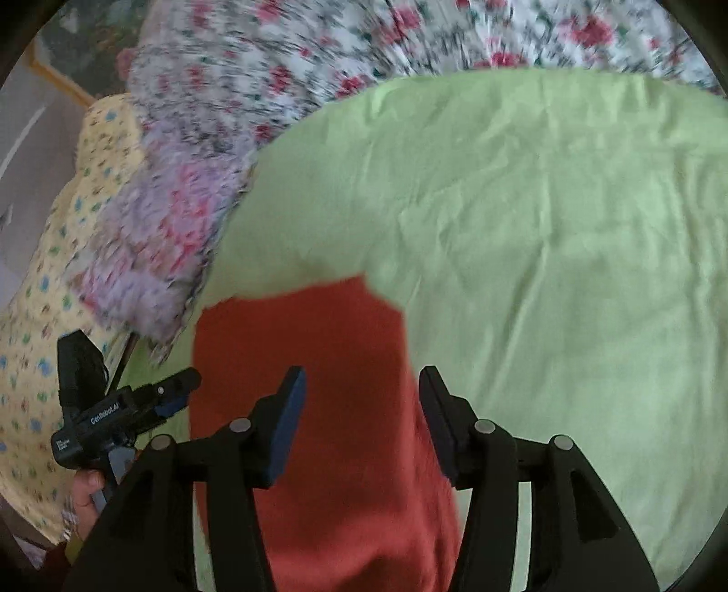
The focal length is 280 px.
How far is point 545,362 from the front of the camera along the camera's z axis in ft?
0.412

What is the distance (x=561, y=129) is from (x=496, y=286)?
13.5cm

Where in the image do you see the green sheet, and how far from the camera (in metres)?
(546,251), 0.142 metres

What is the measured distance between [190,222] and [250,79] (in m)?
0.231

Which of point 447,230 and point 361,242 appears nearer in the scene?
point 447,230

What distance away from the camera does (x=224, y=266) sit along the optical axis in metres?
0.357

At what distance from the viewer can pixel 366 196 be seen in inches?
9.20

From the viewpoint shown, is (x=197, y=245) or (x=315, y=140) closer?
(x=315, y=140)

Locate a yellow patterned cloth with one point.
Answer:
[41, 319]

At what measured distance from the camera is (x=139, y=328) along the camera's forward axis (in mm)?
385

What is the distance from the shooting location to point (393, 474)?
11.9 centimetres

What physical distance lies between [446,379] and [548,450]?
0.298 feet

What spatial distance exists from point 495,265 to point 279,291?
200 mm

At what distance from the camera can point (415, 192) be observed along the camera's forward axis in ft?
0.670

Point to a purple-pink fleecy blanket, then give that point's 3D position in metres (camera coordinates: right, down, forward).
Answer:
(173,228), at (-0.295, -0.115, 0.358)

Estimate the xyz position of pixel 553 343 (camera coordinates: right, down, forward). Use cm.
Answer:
(10.5, 2.3, 12.6)

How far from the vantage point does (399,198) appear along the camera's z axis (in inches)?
8.36

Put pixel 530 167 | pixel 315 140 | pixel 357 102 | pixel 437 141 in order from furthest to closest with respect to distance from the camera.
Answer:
pixel 315 140, pixel 357 102, pixel 437 141, pixel 530 167

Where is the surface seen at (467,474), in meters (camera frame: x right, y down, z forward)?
(0.029, 0.048, 0.063)

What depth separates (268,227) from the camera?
0.311 m
